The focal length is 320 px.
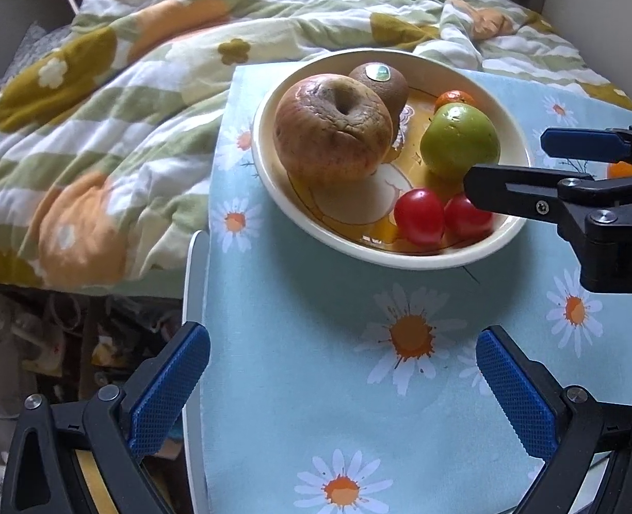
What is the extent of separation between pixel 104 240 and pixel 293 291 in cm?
39.5

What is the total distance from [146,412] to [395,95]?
23.0cm

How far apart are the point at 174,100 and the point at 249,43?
0.190 metres

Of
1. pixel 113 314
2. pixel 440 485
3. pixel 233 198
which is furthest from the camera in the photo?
pixel 113 314

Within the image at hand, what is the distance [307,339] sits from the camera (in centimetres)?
17.5

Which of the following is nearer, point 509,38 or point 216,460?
point 216,460

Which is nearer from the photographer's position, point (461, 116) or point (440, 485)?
point (440, 485)

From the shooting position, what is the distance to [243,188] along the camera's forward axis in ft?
0.701

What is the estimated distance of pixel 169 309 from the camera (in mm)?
616

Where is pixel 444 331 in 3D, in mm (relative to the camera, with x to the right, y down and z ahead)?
(76, 45, 175)

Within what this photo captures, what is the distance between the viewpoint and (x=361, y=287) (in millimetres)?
187

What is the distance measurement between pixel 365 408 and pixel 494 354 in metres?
0.092

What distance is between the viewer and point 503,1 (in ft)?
2.425

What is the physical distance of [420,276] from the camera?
189 millimetres

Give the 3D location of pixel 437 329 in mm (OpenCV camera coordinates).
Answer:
(71, 44, 176)

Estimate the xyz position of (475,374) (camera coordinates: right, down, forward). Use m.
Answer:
(0.093, 0.072, 0.164)

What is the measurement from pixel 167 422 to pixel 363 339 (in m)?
0.121

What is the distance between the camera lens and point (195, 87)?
20.02 inches

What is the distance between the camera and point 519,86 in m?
0.270

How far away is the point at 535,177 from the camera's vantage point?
0.296 ft

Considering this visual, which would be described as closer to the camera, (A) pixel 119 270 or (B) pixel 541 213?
(B) pixel 541 213

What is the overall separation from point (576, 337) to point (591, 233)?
6.89 inches

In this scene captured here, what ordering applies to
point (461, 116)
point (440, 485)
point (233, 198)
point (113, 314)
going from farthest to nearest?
point (113, 314) → point (233, 198) → point (461, 116) → point (440, 485)
